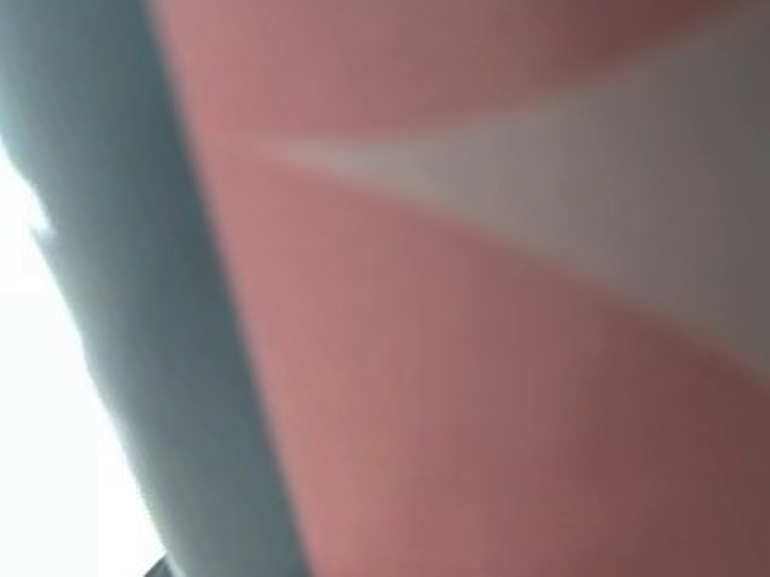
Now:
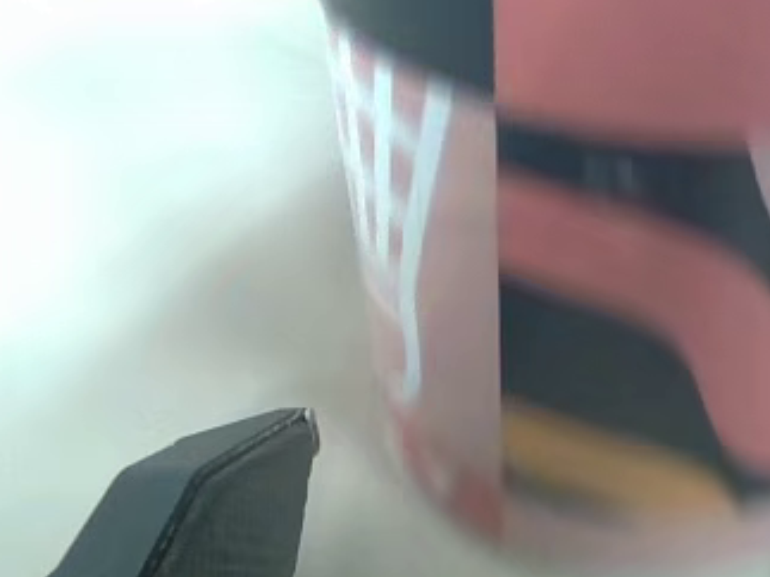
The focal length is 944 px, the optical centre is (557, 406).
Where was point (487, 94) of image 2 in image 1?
moved
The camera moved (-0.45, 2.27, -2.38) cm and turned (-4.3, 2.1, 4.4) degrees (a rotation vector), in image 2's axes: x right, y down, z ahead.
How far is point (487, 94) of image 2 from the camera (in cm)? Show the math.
Match in image 1: it moved, so can't triangulate
Estimated depth ≈ 7.0 cm
